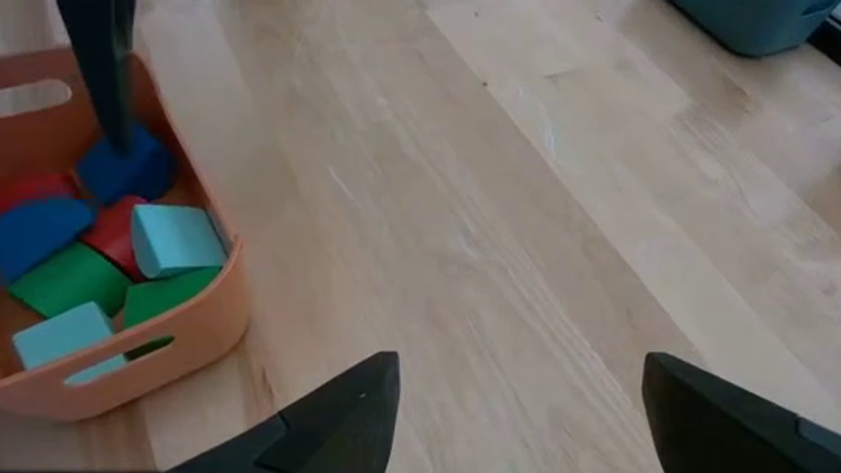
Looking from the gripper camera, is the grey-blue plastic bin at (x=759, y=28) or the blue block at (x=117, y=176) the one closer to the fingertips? the blue block
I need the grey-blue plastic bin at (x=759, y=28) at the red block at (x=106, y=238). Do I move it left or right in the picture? left
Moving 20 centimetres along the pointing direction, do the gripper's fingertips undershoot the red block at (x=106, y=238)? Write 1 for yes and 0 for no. 0
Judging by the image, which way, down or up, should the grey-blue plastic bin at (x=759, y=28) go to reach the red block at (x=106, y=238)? down
